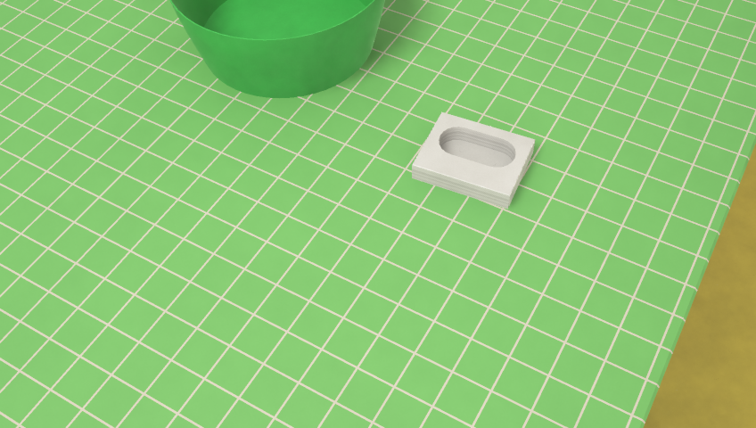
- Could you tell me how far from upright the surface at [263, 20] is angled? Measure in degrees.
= 90
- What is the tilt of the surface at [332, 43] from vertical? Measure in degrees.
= 11
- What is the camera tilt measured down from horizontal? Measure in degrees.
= 52
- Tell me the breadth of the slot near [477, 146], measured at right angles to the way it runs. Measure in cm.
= 2.9
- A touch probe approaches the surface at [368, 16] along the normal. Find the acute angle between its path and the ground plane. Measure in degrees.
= 10
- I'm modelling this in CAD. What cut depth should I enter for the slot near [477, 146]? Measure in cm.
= 1.4
